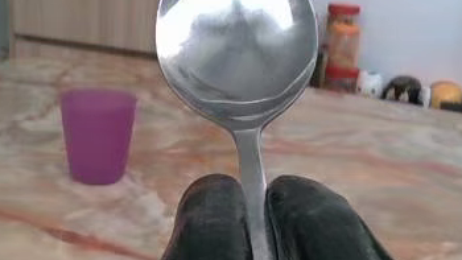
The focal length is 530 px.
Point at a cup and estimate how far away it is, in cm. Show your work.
Location: (100, 152)
Endpoints: (64, 136), (131, 136)
Apparent size = 131 - 64 = 67 px
True size ≈ 6.0 cm
Distance from the camera = focal length · true size / apparent size = 530 · 6.0 / 67 = 47.5 cm
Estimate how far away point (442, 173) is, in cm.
60.4
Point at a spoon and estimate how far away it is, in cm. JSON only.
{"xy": [235, 24], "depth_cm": 12.7}
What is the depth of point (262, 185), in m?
0.113
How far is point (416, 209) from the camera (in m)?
0.496
